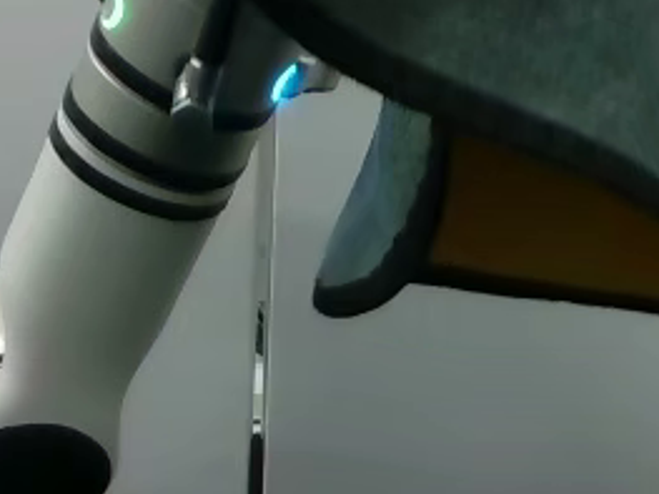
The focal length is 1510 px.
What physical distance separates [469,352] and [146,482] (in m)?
0.170

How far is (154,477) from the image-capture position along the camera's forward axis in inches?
29.59

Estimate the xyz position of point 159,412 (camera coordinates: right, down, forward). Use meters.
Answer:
(-0.082, 0.080, 0.746)

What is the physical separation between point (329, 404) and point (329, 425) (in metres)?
0.010

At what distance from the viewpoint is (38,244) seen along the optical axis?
0.457 meters

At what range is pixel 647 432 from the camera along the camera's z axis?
0.769 m

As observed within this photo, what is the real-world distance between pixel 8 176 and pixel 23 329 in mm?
275

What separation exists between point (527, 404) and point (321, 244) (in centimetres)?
13.3

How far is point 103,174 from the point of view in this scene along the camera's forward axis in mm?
444

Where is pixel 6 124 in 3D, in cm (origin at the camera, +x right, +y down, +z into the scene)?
(-14.7, -5.6, 72.2)

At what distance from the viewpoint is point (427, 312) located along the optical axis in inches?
29.52

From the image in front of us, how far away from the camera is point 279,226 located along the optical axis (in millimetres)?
738

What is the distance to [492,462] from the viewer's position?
762 millimetres

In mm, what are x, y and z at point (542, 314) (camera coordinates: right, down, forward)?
(107, 34, 755)

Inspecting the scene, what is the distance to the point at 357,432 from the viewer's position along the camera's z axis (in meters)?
0.754

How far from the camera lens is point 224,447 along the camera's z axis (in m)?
0.752
